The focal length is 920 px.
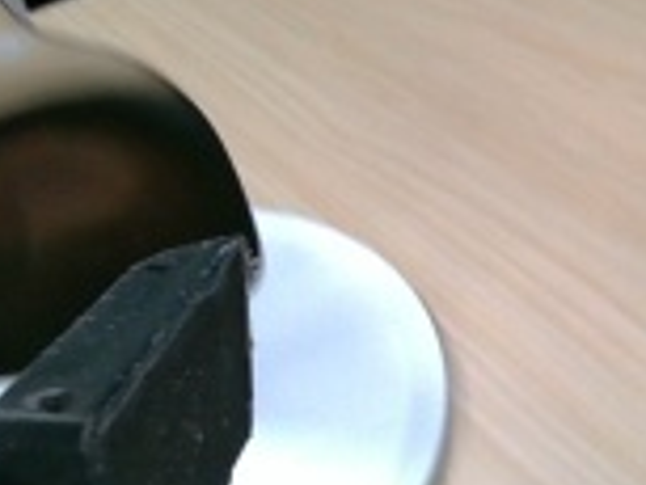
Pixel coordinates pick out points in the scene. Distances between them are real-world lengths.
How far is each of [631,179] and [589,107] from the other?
0.197 feet

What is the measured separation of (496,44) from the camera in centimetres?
49.7

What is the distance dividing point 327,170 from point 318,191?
1.6 cm

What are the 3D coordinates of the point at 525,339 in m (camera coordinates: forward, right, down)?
(0.343, 0.077, 0.037)

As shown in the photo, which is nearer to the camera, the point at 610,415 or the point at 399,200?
the point at 610,415

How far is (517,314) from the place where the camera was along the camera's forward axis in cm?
35.3

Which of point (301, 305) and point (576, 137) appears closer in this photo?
point (301, 305)

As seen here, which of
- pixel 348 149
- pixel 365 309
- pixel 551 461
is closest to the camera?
pixel 551 461

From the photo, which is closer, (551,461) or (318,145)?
(551,461)

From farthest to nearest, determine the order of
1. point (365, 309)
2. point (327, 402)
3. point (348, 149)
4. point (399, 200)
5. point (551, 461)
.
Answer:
point (348, 149)
point (399, 200)
point (365, 309)
point (327, 402)
point (551, 461)

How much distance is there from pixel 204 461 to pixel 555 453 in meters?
0.240

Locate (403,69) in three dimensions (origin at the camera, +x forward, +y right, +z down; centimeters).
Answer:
(49.0, 4.4, -9.3)

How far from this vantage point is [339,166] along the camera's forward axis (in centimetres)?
43.5

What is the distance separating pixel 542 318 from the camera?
34.8cm

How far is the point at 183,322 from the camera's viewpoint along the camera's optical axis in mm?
82

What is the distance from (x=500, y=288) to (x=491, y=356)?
0.035m

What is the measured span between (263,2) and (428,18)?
106 millimetres

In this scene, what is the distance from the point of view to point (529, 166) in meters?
0.416

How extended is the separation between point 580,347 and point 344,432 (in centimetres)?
9.5

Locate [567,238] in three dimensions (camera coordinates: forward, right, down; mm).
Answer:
(378, 104, -2)

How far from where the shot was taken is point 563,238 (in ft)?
1.242

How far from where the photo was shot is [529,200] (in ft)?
1.311

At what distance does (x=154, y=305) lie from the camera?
0.085 metres
